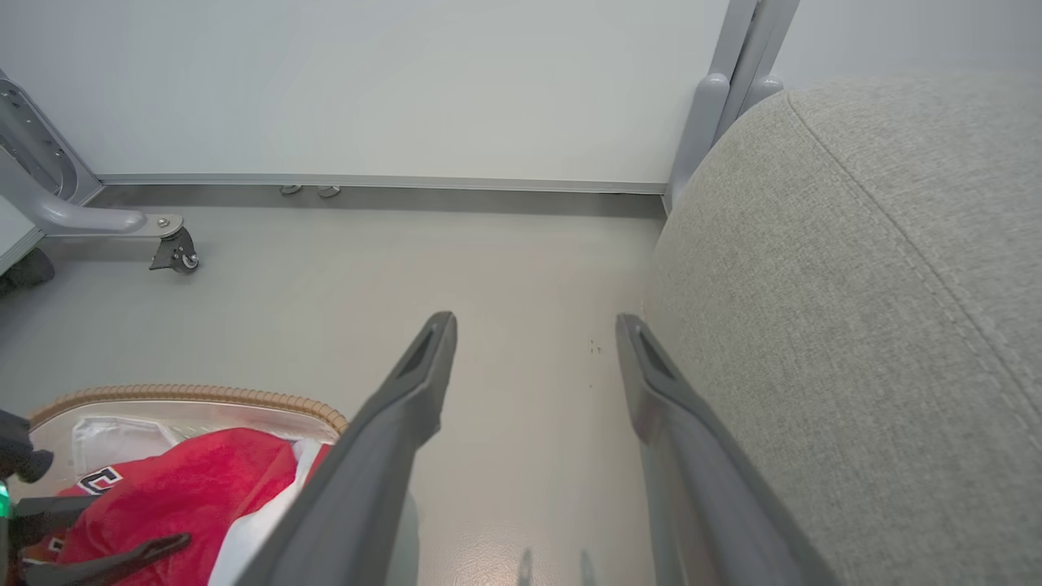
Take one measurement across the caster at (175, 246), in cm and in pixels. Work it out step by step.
Actual span: about 5.7 cm
Edge pixels: (173, 269), (178, 229)
Apparent span = sqrt((178 - 173)^2 + (269 - 229)^2) = 40 px
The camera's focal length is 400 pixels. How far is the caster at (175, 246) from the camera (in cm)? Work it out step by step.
Depth = focal length * actual span / apparent span = 400 * 5.7 / 40 = 57.0 cm
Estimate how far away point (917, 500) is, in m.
0.12
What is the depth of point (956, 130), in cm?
17.5
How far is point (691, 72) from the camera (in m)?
0.48
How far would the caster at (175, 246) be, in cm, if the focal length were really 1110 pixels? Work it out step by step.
Depth = focal length * actual span / apparent span = 1110 * 5.7 / 40 = 158.2 cm
